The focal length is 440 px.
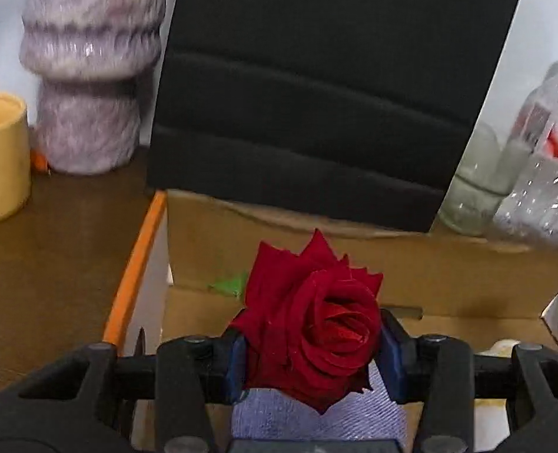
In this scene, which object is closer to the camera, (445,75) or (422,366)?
(422,366)

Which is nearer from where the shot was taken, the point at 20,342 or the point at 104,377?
the point at 104,377

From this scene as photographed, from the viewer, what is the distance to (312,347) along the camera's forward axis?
0.402 feet

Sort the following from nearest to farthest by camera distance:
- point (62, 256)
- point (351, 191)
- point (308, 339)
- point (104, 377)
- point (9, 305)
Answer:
point (104, 377), point (308, 339), point (9, 305), point (62, 256), point (351, 191)

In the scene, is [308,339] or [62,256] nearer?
[308,339]

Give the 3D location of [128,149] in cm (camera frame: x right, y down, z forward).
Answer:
(-14.5, -7.2, 39.9)

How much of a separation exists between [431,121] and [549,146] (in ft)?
0.59

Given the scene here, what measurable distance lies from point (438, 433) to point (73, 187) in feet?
1.21

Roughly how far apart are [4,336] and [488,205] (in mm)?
447

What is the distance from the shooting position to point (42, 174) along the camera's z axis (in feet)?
1.20

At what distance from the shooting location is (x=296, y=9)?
0.30 metres

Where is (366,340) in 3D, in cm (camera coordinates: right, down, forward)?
(2.5, 3.3, 12.2)

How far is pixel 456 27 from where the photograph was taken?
11.31 inches

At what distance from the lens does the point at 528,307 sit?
1.057 feet

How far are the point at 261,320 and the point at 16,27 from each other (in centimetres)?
47.3

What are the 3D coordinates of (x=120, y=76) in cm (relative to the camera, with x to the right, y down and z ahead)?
(-13.1, -12.0, 32.8)

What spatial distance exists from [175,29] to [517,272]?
0.32 metres

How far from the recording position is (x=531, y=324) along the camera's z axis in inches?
12.72

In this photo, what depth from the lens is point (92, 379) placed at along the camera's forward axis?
0.269ft

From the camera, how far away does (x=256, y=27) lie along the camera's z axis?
303 millimetres

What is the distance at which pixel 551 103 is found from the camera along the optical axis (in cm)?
38.8

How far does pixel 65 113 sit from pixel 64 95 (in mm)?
17

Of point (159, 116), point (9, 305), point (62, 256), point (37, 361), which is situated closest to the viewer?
point (37, 361)
